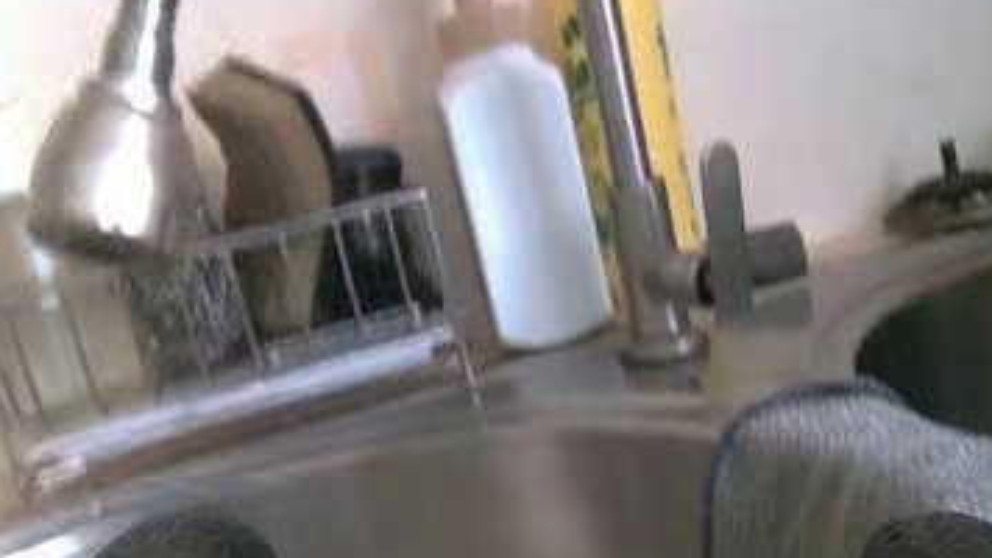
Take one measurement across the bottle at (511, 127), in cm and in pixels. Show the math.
True size ~ 5.0 cm
Endpoints: (452, 143), (566, 114)
Size in the image = sqrt((566 - 452)**2 + (143 - 114)**2) = 118 px
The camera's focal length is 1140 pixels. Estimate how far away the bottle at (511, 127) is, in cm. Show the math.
Depth = focal length * true size / size in the image = 1140 * 5.0 / 118 = 48.3 cm
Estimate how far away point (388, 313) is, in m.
0.482
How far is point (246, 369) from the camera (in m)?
0.468
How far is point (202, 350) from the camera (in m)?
0.469
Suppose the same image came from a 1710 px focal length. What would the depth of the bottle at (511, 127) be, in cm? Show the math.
Depth = focal length * true size / size in the image = 1710 * 5.0 / 118 = 72.5 cm
